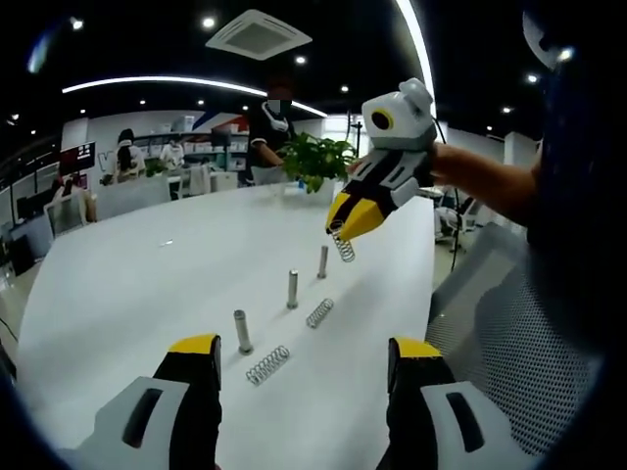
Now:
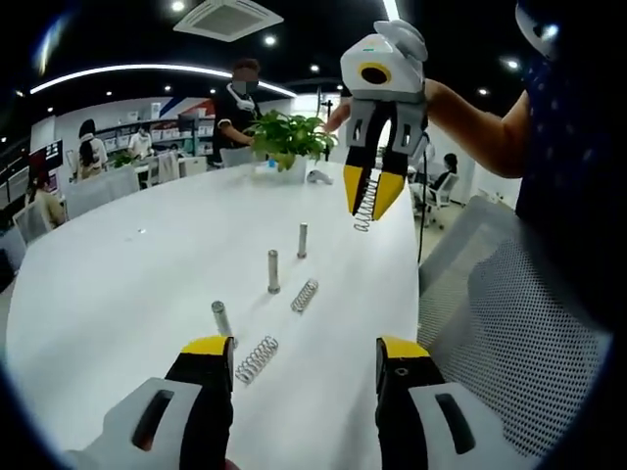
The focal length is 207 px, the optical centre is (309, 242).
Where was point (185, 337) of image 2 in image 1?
hidden
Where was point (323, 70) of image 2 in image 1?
[353, 92]
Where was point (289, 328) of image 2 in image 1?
[302, 340]
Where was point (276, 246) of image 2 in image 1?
[297, 265]
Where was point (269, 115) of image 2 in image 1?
[300, 137]
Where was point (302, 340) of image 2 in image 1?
[312, 352]
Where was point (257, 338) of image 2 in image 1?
[271, 346]
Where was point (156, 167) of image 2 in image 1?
[187, 179]
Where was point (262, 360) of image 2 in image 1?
[272, 366]
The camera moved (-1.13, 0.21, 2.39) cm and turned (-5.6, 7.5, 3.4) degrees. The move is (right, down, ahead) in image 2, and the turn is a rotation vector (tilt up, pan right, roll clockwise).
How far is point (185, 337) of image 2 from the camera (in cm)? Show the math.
Match in image 1: hidden, so can't triangulate
Depth ~ 17.8 cm
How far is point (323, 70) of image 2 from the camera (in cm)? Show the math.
Match in image 1: (353, 92)
Lens distortion: too large to triangulate
Depth ~ 352.9 cm
